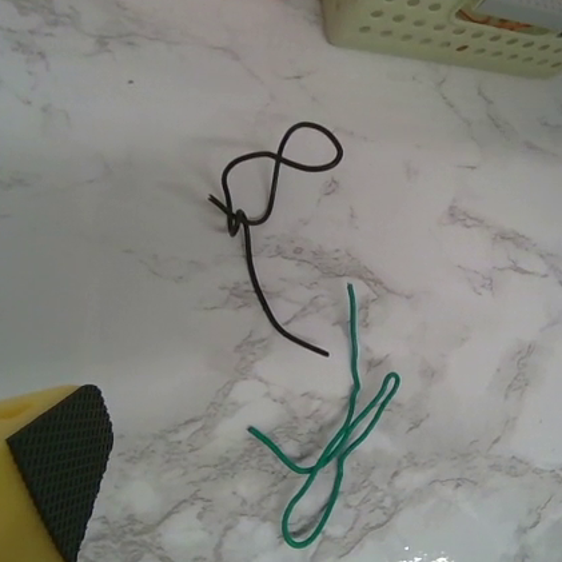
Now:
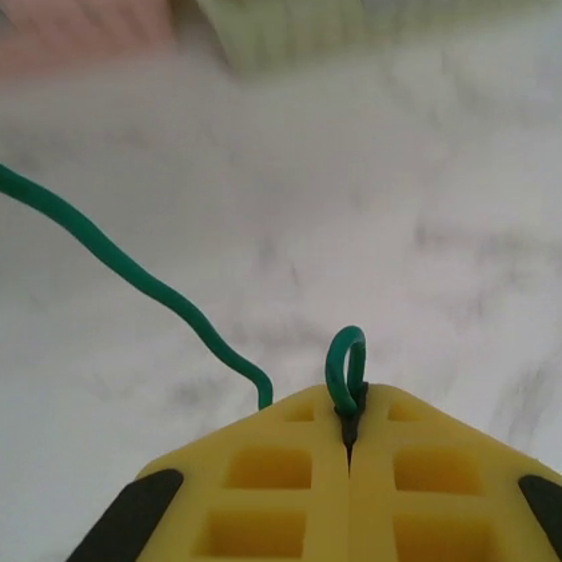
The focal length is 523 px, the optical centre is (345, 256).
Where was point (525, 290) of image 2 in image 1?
[523, 278]
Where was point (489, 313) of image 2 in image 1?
[497, 289]
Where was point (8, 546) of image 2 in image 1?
hidden
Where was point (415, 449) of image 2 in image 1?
on the gripper
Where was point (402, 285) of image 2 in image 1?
[436, 249]
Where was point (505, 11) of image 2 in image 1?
[526, 71]
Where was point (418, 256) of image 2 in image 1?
[449, 230]
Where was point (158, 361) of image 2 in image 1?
[222, 259]
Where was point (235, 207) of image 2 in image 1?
[311, 147]
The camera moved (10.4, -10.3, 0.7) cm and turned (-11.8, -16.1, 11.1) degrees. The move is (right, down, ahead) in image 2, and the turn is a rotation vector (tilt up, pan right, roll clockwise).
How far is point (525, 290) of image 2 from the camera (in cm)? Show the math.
Same point in image 1: (523, 278)
Lens distortion: small
Without the rotation = (523, 278) rotated by (11.8, 16.1, -11.1) degrees = (705, 107)
Parallax in y = 107 - 290 = -183 px
Pixels from centre = 107 - 256 = -149 px
Depth = (focal length × move down - pixels from centre × move ahead) / parallax = (523 × (-10.3) - (-149) × 0.7) / (-183) = (-5386.9 - (-104.3)) / (-183) = -5282.6 / (-183) = 28.9 cm
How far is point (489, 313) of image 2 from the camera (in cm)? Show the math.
Same point in image 1: (497, 289)
Lens distortion: small
Without the rotation = (497, 289) rotated by (11.8, 16.1, -11.1) degrees = (672, 127)
Parallax in y = 127 - 313 = -186 px
Pixels from centre = 127 - 256 = -129 px
Depth = (focal length × move down - pixels from centre × move ahead) / parallax = (523 × (-10.3) - (-129) × 0.7) / (-186) = (-5386.9 - (-90.3)) / (-186) = -5296.6 / (-186) = 28.5 cm
